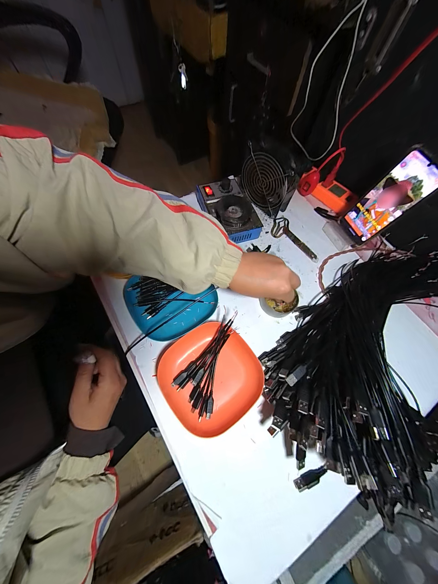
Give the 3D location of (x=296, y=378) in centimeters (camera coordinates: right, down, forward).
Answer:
(10.7, 11.9, 27.8)

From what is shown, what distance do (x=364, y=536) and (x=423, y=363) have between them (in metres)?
0.449

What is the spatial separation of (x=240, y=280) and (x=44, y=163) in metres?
0.248

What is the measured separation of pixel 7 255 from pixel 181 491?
0.580m

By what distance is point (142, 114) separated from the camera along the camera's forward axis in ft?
4.566

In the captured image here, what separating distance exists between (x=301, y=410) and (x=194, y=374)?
0.155 metres

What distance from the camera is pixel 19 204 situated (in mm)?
189

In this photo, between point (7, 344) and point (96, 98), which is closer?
point (7, 344)

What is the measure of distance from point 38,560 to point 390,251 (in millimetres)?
721

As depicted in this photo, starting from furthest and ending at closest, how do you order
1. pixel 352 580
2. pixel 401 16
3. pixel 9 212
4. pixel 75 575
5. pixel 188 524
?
pixel 352 580 > pixel 188 524 > pixel 401 16 > pixel 75 575 > pixel 9 212

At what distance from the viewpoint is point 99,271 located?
0.268 meters

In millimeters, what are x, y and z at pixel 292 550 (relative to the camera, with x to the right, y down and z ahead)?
(91, 322, 252)

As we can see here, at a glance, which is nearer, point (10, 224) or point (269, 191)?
point (10, 224)

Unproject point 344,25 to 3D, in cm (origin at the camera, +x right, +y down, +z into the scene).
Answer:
(21.8, -46.2, 35.2)

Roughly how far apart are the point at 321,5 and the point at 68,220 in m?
0.523

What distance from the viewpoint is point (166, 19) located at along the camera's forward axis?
74.3cm

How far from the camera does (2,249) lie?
0.190m

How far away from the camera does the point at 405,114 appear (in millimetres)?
354

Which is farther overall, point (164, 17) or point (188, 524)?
point (164, 17)

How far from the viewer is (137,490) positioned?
64.1 centimetres

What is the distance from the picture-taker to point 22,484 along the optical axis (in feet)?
0.557

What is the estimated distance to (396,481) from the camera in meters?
0.234

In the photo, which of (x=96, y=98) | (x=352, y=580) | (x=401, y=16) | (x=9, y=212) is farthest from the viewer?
(x=96, y=98)
